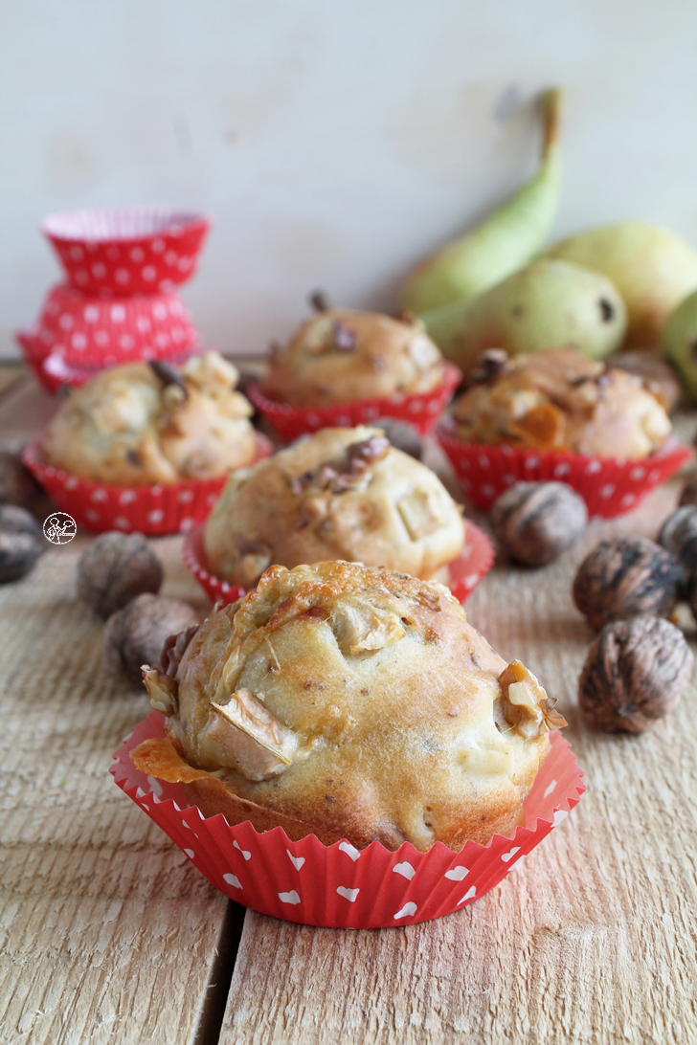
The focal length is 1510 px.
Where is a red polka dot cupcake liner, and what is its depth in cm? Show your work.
Location: (345, 866)
Edge pixels: (127, 795), (558, 825)
Span in the image = √((558 - 127)² + (825 - 795)²) = 432 px
Physical span ≈ 7.9 cm
Depth = focal length · physical span / span in the image = 1510 · 7.9 / 432 = 27.6 cm
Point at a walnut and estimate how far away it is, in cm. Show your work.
Location: (626, 581)
Edge pixels: (573, 593), (679, 568)
Span in the image = √((679 - 573)² + (593 - 568)²) = 109 px
Physical span ≈ 2.7 cm
Depth = focal length · physical span / span in the image = 1510 · 2.7 / 109 = 37.4 cm
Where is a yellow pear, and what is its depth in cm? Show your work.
Location: (494, 234)
Edge pixels: (423, 311), (559, 92)
Span in the image = √((559 - 423)² + (311 - 92)²) = 258 px
Physical span ≈ 10.3 cm
Depth = focal length · physical span / span in the image = 1510 · 10.3 / 258 = 60.3 cm
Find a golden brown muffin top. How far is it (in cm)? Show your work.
Location: (333, 509)
Edge pixels: (208, 518), (455, 502)
Span in the image = √((455 - 208)² + (518 - 502)²) = 248 px
Physical span ≈ 5.9 cm
Depth = focal length · physical span / span in the image = 1510 · 5.9 / 248 = 35.9 cm
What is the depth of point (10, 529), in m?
0.413
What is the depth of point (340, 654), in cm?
27.8
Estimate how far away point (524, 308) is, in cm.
53.2
